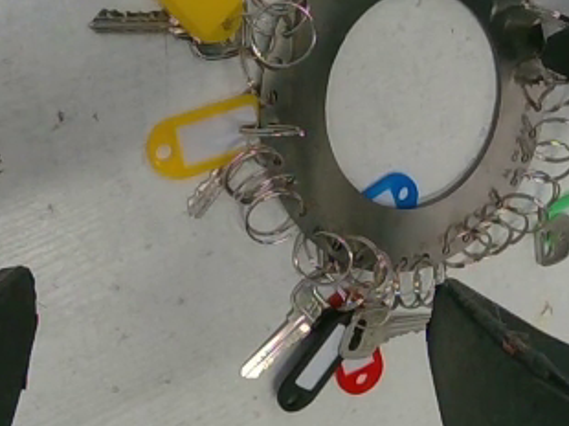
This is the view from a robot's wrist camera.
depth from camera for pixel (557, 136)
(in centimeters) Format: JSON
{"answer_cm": 33.2}
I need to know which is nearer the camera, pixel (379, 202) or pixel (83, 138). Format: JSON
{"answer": "pixel (83, 138)"}
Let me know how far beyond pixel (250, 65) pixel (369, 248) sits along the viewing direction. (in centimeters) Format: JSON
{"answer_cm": 4.0}
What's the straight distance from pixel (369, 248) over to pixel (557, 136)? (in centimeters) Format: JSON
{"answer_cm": 10.8}
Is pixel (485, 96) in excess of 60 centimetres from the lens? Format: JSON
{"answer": false}
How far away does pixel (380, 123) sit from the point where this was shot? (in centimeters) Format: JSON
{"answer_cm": 28.7}
